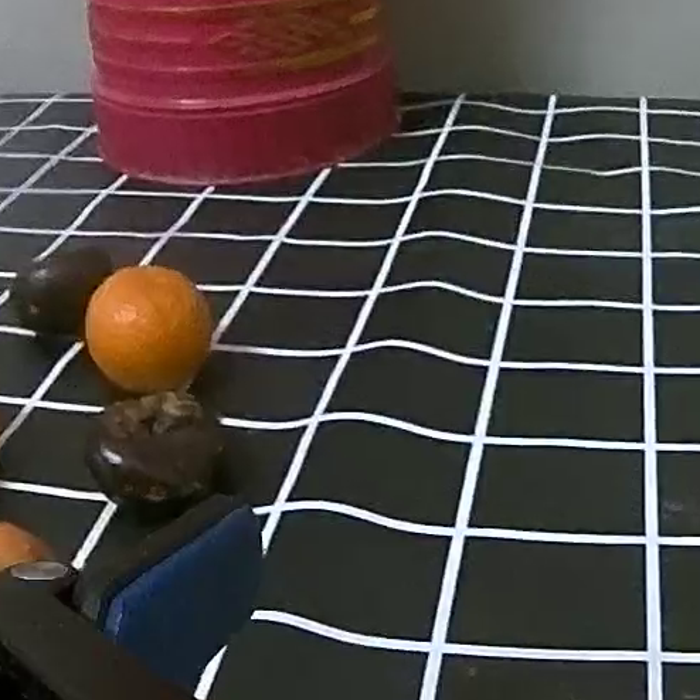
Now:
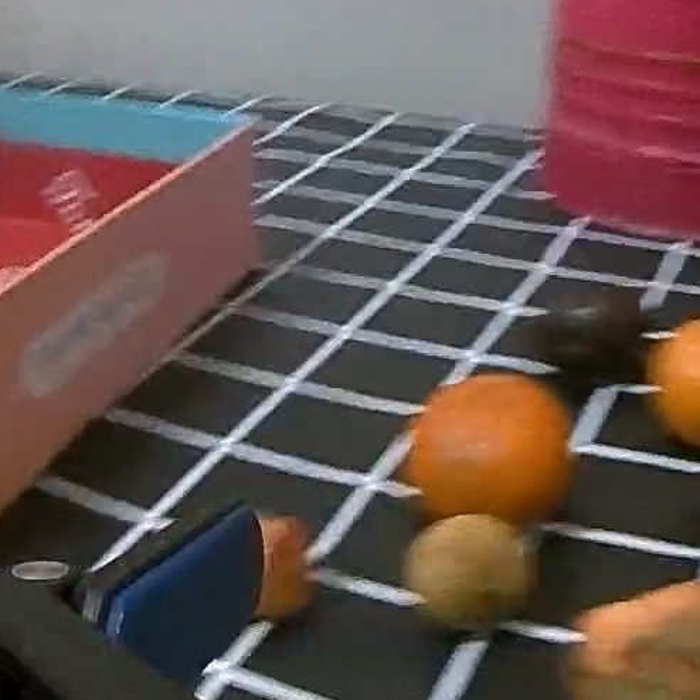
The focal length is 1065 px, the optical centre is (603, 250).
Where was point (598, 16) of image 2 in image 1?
out of view
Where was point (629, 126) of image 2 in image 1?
[149, 81]
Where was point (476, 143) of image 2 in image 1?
[57, 113]
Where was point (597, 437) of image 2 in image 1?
[47, 392]
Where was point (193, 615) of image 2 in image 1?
on the gripper
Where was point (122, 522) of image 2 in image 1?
out of view
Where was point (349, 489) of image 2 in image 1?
out of view
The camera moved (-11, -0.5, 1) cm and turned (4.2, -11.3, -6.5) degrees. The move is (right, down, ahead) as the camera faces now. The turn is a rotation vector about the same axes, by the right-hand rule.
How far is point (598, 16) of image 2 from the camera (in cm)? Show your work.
In image 1: out of view, so can't triangulate
Depth ≈ 43.6 cm
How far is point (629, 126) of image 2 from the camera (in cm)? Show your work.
In image 1: (149, 81)
Lens distortion: too large to triangulate
Depth ≈ 44.0 cm
